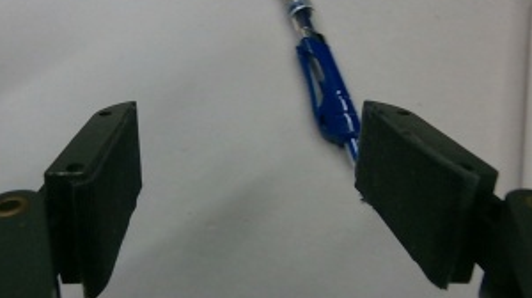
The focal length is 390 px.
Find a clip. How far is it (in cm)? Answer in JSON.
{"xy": [312, 55], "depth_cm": 16.8}
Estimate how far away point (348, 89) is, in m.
0.17
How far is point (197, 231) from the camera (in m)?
0.14
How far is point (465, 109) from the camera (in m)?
0.16
